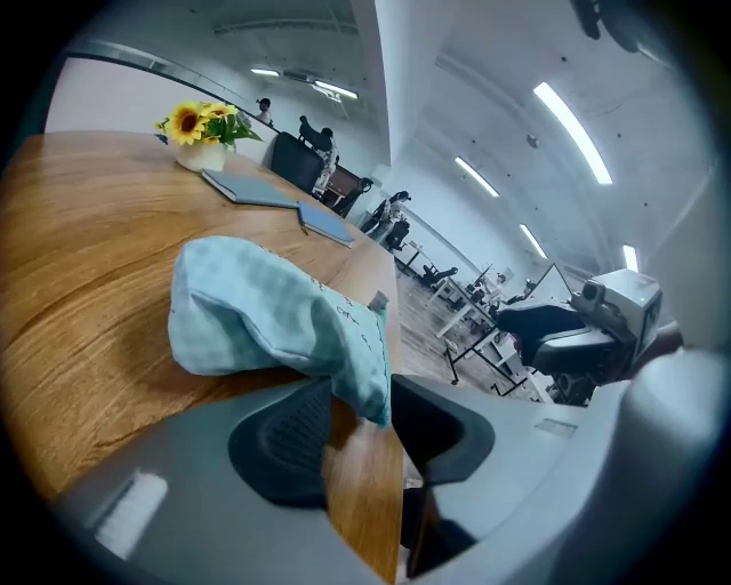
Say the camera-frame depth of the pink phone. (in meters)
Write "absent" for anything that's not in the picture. absent
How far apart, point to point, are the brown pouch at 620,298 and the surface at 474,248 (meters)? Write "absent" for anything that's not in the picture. absent
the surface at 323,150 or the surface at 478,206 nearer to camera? That would be the surface at 323,150.
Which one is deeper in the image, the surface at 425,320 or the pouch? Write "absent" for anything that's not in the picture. It would be the surface at 425,320.
